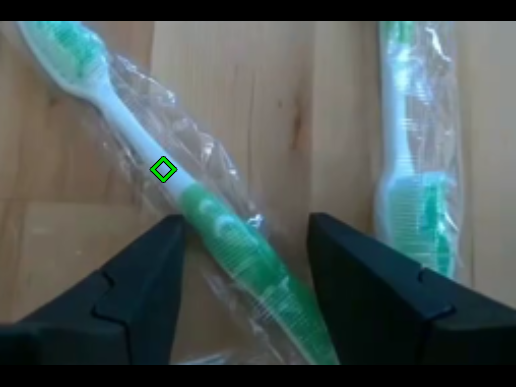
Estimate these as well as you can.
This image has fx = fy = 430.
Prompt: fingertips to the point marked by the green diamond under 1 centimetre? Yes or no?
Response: No

